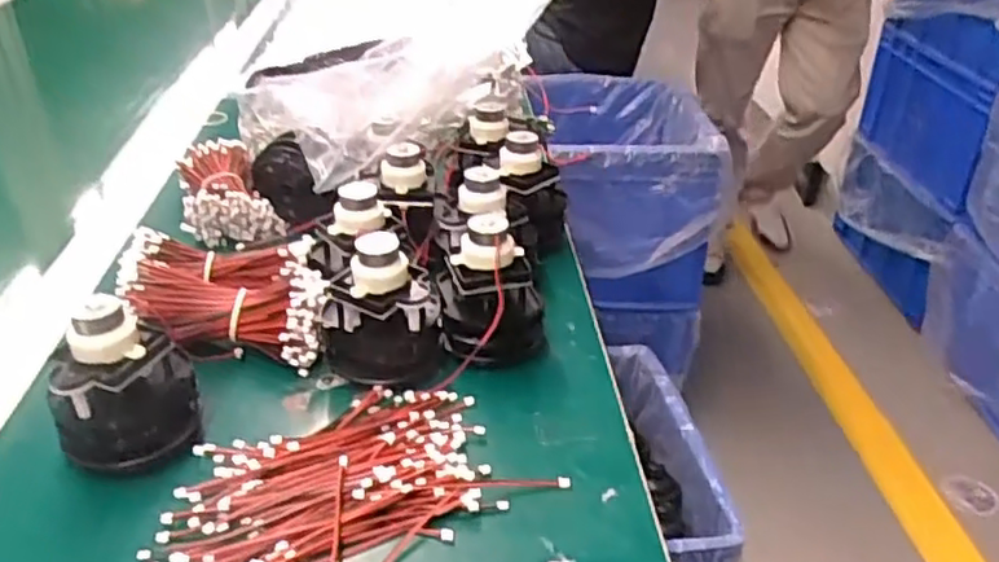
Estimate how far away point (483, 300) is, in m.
0.475
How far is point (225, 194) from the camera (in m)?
0.644
